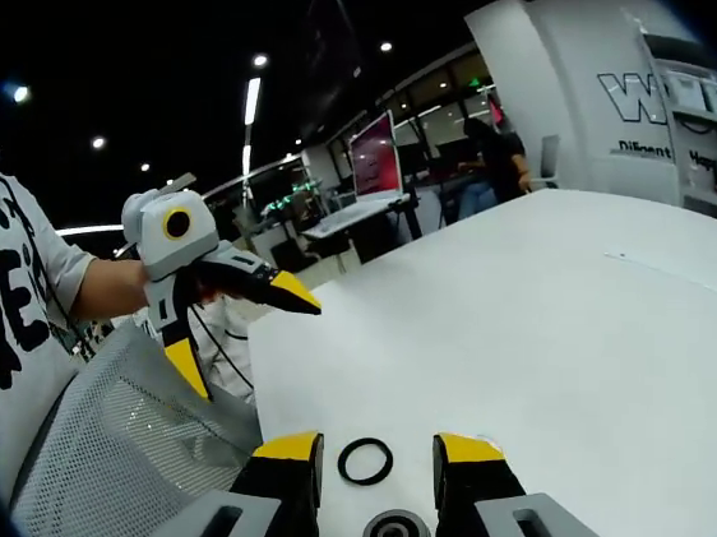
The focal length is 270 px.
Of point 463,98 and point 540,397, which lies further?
point 463,98

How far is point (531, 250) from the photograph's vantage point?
16.91 inches

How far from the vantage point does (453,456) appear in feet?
0.22

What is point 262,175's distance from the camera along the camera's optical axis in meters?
4.78

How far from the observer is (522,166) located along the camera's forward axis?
5.281ft

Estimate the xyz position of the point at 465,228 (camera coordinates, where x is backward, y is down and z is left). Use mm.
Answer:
(-671, -110, -278)

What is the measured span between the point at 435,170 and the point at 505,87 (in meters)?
1.15

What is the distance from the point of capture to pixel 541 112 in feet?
5.46

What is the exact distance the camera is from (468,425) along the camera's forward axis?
0.18m

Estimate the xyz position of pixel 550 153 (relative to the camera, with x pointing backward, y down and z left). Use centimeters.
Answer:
(-158.5, -96.1, -145.6)

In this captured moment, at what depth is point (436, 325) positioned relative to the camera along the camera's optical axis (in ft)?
1.06

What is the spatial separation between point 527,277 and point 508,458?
291 mm

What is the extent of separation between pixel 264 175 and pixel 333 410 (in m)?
5.26

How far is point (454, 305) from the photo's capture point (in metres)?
0.35

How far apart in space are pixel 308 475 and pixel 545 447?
0.18 meters

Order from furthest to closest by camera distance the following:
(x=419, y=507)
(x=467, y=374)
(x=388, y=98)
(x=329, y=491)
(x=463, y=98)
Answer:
(x=388, y=98) > (x=463, y=98) > (x=467, y=374) > (x=329, y=491) > (x=419, y=507)

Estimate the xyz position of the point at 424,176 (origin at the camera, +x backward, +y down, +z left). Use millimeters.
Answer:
(-2464, -903, -617)

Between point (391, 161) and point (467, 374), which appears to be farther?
point (391, 161)

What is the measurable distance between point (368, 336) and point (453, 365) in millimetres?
135

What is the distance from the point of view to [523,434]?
5.84 inches

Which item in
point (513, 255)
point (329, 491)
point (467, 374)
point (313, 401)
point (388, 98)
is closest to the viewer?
point (329, 491)

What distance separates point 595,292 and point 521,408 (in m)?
0.22
